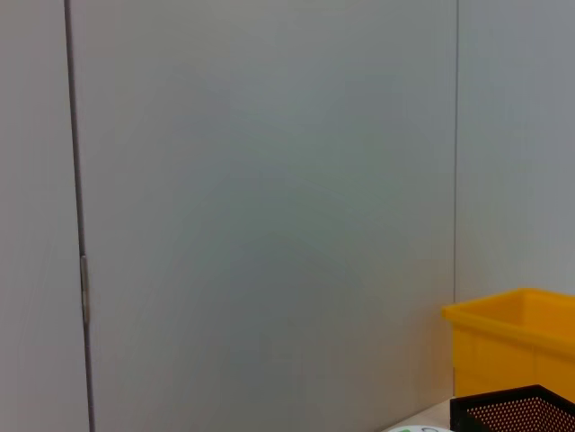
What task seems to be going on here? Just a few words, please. Unclear; no activity visible
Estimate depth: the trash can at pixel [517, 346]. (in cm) 48.0 centimetres
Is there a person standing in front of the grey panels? No, nobody is visible in front of the panels.
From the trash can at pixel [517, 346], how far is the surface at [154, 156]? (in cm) 34.5 centimetres
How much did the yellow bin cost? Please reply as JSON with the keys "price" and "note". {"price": null, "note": "The photo doesn't show what the bin cost, so I can't tell."}
